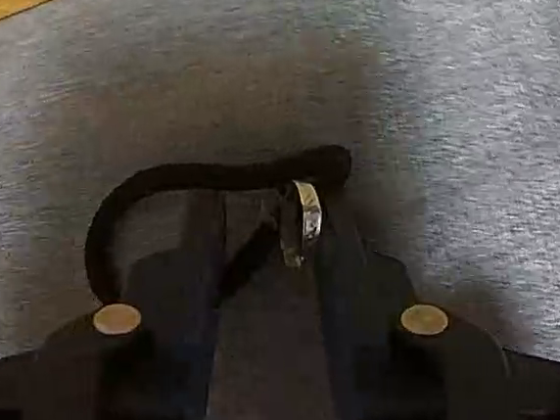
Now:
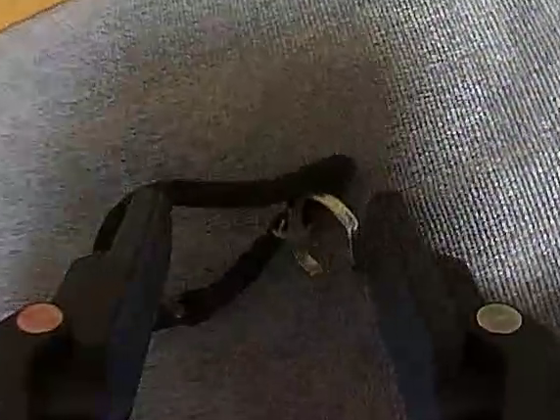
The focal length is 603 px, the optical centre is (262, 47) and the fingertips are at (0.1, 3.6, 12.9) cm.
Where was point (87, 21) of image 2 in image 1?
[121, 3]
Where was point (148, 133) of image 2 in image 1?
[187, 120]
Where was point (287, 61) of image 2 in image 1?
[330, 52]
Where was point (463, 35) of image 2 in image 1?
[505, 34]
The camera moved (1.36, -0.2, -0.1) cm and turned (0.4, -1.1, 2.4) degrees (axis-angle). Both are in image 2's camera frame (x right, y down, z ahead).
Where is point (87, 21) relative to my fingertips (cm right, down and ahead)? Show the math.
Same point in image 1: (121, 3)
Lens distortion: small
With the camera's turn undone = (121, 3) rotated by (-0.4, 1.1, -2.4) degrees = (132, 13)
Shift in x = 132 - 87 = 45 px
Pixels from centre = 132 - 262 = -130 px
Depth = (focal length * move right - pixels from centre * move ahead) / shift = (603 * 1.36 - (-130) * (-0.1)) / 45 = (820.08 - 13) / 45 = 807.08 / 45 = 17.9 cm
Right of the camera: about -5.4 cm
Down from the camera: about -0.8 cm
Offset = (right, down, depth) - fingertips = (-5.4, -0.8, 17.9) - (0.1, 3.6, 12.9) = (-5.5, -4.4, 5.0) cm
Would the fingertips close on that exact spot? no
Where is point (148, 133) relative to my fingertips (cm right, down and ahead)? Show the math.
Same point in image 1: (187, 120)
Lens distortion: small
With the camera's turn undone = (187, 120) rotated by (-0.4, 1.1, -2.4) degrees = (202, 127)
Shift in x = 202 - 148 = 54 px
Pixels from centre = 202 - 262 = -60 px
Depth = (focal length * move right - pixels from centre * move ahead) / shift = (603 * 1.36 - (-60) * (-0.1)) / 54 = (820.08 - 6) / 54 = 814.08 / 54 = 15.1 cm
Right of the camera = (x - centre x) * depth / focal length = (148 - 262) * 15.1 / 603 = -2.9 cm
Down from the camera = (y - centre y) * depth / focal length = (133 - 47) * 15.1 / 603 = 2.2 cm
Offset = (right, down, depth) - fingertips = (-2.9, 2.2, 15.1) - (0.1, 3.6, 12.9) = (-3.0, -1.4, 2.2) cm
Would the fingertips close on that exact spot? no
